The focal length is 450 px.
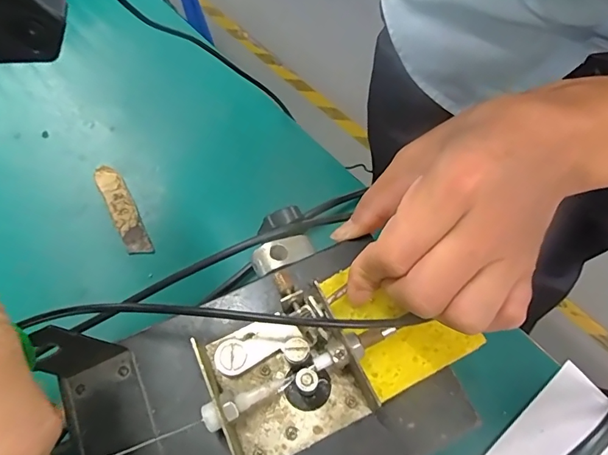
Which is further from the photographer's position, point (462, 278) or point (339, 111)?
point (339, 111)

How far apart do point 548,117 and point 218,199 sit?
0.251 m

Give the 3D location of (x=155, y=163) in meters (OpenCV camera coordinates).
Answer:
(-0.125, -0.054, 0.377)

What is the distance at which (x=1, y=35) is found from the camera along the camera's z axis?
0.456 ft

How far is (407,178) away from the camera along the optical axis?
0.751 ft

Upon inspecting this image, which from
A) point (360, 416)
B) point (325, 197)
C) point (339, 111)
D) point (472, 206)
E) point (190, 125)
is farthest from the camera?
point (339, 111)

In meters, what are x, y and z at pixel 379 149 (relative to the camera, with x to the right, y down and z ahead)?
(0.111, -0.115, 0.655)

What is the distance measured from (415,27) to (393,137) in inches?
6.20

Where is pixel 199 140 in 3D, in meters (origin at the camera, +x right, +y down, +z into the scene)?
(-0.090, -0.076, 0.386)

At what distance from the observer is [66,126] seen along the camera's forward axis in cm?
38.1

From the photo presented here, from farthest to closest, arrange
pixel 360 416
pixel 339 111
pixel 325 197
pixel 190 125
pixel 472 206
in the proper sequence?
1. pixel 339 111
2. pixel 190 125
3. pixel 325 197
4. pixel 360 416
5. pixel 472 206

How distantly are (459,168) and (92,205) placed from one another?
0.916 feet

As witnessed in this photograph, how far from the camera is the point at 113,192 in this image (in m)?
0.344

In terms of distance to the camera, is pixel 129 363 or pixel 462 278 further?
pixel 129 363

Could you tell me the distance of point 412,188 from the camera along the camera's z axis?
0.620 ft

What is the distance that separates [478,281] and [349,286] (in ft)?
0.197

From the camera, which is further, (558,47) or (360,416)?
(558,47)

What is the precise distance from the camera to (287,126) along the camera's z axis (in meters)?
0.379

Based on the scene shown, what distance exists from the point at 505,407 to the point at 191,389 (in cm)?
19.3

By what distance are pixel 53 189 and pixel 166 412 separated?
226mm

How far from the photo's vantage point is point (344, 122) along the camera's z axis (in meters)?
1.411

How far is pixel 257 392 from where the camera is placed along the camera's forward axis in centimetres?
19.8

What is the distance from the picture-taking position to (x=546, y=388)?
0.276 meters
